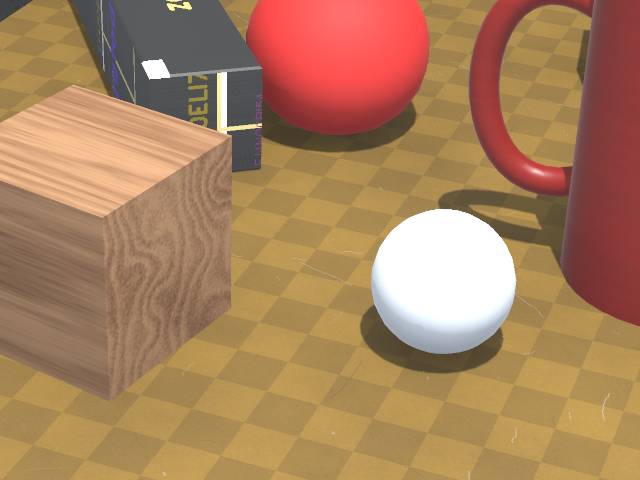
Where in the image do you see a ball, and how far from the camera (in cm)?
[443,281], 44.7 cm

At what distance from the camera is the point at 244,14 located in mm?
698

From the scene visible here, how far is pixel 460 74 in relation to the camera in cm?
65.0

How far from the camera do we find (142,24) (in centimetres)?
58.0

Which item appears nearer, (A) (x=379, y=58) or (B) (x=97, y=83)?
(A) (x=379, y=58)

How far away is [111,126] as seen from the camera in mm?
464

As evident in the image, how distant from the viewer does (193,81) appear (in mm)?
546

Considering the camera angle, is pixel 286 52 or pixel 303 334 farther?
pixel 286 52

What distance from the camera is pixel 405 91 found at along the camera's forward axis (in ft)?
1.889

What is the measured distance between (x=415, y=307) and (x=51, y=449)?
4.30 inches

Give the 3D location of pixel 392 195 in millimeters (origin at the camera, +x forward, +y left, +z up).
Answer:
(558, -26, 16)

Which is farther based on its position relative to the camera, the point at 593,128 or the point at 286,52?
the point at 286,52

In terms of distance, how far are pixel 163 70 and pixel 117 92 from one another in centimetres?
7.1

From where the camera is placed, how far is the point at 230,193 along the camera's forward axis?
1.543 feet

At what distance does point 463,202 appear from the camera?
0.556 m

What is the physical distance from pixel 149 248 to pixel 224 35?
0.154 m

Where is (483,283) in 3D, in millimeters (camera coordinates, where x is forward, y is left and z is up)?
(450, -47, -12)

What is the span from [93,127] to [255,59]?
0.108m
